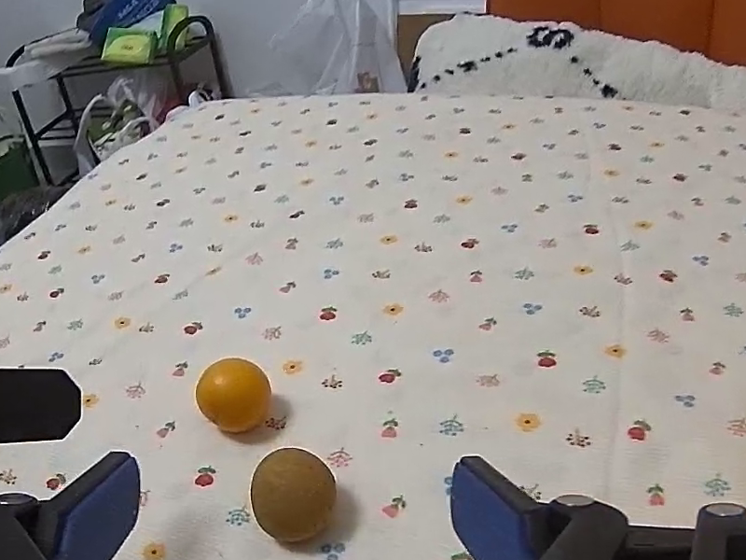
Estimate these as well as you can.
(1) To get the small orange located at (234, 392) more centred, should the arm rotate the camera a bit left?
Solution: Yes
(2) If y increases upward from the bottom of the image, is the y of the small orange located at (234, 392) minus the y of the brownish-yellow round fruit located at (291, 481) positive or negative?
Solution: Positive
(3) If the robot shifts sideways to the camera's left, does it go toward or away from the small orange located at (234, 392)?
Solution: Toward
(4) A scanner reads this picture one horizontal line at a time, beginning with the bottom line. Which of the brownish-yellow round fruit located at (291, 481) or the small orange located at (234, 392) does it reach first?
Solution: The brownish-yellow round fruit
